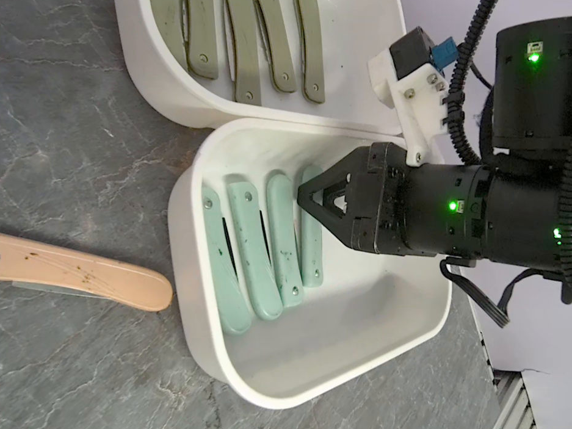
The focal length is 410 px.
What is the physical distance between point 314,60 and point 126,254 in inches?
8.93

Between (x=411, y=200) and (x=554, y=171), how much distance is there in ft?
0.247

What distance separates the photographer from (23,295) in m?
0.231

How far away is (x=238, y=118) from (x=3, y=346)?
0.163m

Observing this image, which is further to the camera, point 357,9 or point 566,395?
point 566,395

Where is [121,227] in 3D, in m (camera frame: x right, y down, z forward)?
(-0.097, 0.009, 0.266)

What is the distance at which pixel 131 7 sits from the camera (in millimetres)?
246

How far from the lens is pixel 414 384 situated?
40.7cm

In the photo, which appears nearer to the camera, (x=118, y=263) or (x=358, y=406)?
(x=118, y=263)

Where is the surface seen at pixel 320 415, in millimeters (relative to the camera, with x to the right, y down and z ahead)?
(30, 155, 329)

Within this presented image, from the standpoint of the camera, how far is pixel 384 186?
23.6 cm

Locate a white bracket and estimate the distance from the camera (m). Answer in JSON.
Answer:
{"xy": [413, 100], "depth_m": 0.239}

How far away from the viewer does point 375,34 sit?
1.279 feet

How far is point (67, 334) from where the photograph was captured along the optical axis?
239 mm

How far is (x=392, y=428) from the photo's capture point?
14.86 inches

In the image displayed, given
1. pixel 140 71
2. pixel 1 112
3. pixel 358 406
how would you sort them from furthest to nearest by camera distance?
pixel 358 406
pixel 140 71
pixel 1 112

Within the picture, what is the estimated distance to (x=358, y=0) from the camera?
391mm

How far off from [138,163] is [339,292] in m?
0.190
